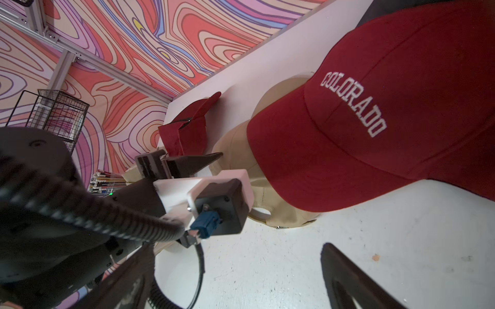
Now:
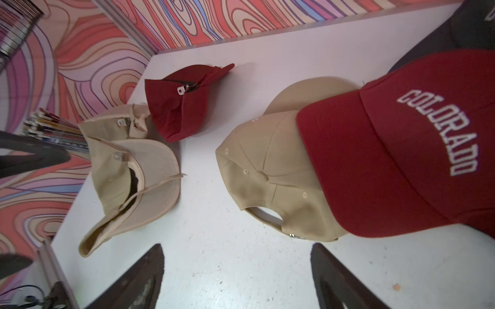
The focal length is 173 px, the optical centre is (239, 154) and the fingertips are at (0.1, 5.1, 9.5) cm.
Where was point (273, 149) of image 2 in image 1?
[233, 156]
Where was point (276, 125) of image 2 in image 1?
[233, 135]
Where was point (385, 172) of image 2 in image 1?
[325, 149]
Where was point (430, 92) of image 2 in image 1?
[336, 71]
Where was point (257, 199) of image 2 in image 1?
[253, 202]
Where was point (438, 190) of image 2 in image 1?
[374, 152]
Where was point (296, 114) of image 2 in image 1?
[249, 121]
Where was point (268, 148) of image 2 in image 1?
[229, 156]
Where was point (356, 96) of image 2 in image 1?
[301, 89]
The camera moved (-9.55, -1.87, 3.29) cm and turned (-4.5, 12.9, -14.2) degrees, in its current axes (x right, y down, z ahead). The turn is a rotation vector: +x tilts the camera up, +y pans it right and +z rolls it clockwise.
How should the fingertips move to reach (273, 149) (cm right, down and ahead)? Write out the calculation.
Same point in image 1: (233, 156)
Lens distortion: small
With the camera's turn undone = (233, 156) rotated by (4.5, -12.9, 14.2) degrees = (195, 136)
Shift in x = 195 − 273 = -78 px
Pixels from centre = 195 − 239 = -44 px
Depth = (focal length × move right − pixels from centre × move ahead) ÷ shift = (173 × (-9.55) − (-44) × 3.29) ÷ (-78) = (-1652.15 − (-144.76)) ÷ (-78) = -1507.39 ÷ (-78) = 19.3 cm
Right of the camera ≈ 3.8 cm
Down from the camera ≈ -0.4 cm
Offset = (right, down, depth) − fingertips = (3.8, -0.4, 19.3) − (0.1, 5.1, 9.5) = (3.7, -5.5, 9.8) cm
Between the fingers? no
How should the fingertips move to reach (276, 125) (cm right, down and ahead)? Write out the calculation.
Same point in image 1: (233, 135)
Lens distortion: small
With the camera's turn undone = (233, 135) rotated by (4.5, -12.9, 14.2) degrees = (200, 114)
Shift in x = 200 − 276 = -76 px
Pixels from centre = 200 − 239 = -39 px
Depth = (focal length × move right − pixels from centre × move ahead) ÷ shift = (173 × (-9.55) − (-39) × 3.29) ÷ (-76) = (-1652.15 − (-128.31)) ÷ (-76) = -1523.84 ÷ (-76) = 20.1 cm
Right of the camera ≈ 4.3 cm
Down from the camera ≈ -3.1 cm
Offset = (right, down, depth) − fingertips = (4.3, -3.1, 20.1) − (0.1, 5.1, 9.5) = (4.2, -8.2, 10.6) cm
Between the fingers? no
